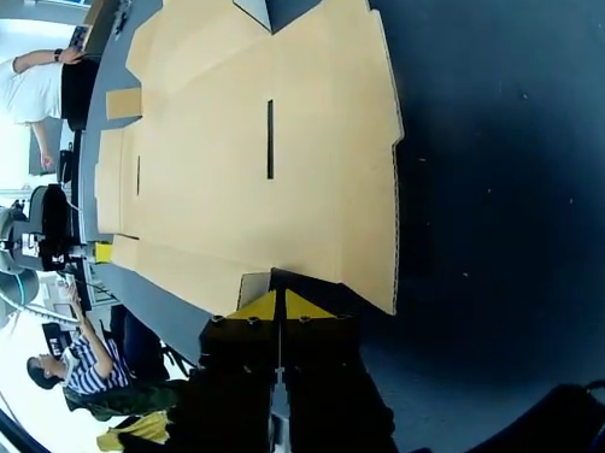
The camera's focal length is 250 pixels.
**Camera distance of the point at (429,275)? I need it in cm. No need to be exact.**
roughly 9 cm

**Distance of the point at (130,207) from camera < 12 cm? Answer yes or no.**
no

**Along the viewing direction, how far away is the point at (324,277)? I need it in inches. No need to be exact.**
roughly 5 in

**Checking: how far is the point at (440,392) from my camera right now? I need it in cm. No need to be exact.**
roughly 9 cm

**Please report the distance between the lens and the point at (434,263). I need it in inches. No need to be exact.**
roughly 3 in

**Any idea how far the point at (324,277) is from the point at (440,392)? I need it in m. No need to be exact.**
roughly 0.08 m

